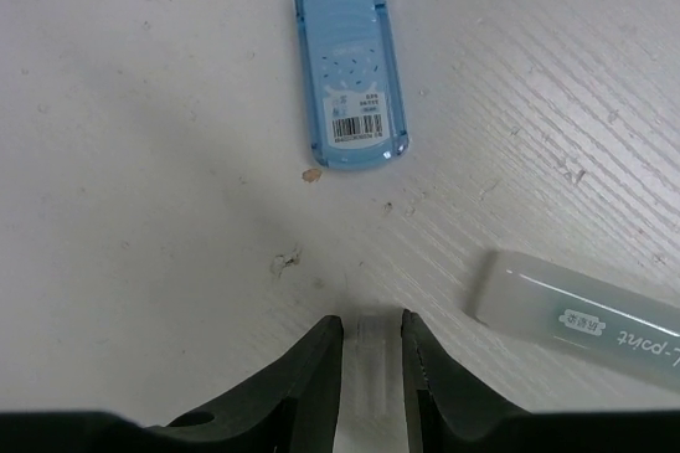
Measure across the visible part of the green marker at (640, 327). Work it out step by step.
True size ≈ 2.2 cm
Edges: (626, 371), (650, 300)
Apparent size = √((650 - 626)² + (371 - 300)²) = 75 px
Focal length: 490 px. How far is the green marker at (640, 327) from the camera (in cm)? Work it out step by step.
Distance from the camera = focal length · true size / apparent size = 490 · 2.2 / 75 = 14.4 cm
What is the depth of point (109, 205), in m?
0.149
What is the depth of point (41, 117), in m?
0.145
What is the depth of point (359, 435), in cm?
15.7
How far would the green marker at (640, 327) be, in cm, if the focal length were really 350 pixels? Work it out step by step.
Distance from the camera = focal length · true size / apparent size = 350 · 2.2 / 75 = 10.3 cm
